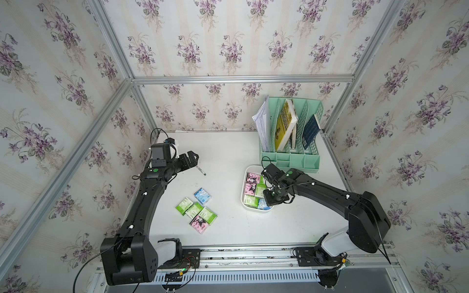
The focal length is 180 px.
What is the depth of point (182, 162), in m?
0.726
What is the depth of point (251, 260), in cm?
75.3
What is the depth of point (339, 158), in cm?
114.1
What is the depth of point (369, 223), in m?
0.432
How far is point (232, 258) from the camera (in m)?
0.765
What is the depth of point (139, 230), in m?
0.415
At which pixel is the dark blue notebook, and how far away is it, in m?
(309, 134), 1.087 m
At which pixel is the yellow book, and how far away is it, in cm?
(282, 135), 100.4 cm
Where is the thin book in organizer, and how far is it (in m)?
(294, 136), 1.053 m
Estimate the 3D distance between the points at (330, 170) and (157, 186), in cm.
92.0
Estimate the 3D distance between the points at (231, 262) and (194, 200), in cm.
32.9
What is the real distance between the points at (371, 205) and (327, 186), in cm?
11.1
